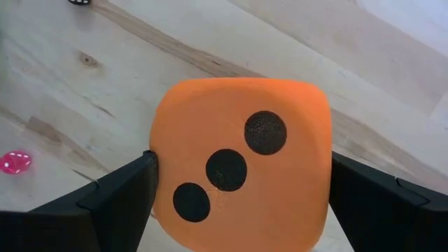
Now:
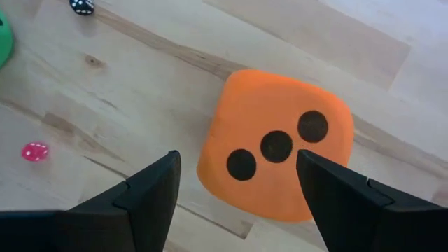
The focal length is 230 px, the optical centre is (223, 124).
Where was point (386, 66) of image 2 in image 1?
[430, 87]
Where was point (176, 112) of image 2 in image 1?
hidden
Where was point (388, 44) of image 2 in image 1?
[435, 61]
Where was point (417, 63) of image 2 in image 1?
out of view
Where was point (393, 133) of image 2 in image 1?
[431, 164]
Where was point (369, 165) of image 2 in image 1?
hidden
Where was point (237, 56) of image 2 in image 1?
[259, 65]
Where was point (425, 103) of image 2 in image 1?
out of view
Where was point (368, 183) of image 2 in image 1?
on the gripper
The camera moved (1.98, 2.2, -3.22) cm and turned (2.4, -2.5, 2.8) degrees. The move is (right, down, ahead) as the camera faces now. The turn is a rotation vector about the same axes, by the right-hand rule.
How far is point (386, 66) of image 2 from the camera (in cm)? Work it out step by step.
Match in image 1: (430, 87)
Lens distortion: small
Without the rotation = (430, 87) rotated by (-2.4, 2.5, -2.8) degrees = (445, 85)
Shift in x = 445 - 386 = 59 px
Pixels from centre = 445 - 223 = 222 px
Depth = (focal length * move right - pixels from centre * move ahead) / shift = (230 * 1.98 - 222 * (-3.22)) / 59 = (455.4 - (-714.84)) / 59 = 1170.24 / 59 = 19.8 cm
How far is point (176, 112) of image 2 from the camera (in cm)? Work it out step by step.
Match in image 1: hidden, so can't triangulate
Depth ≈ 20.8 cm
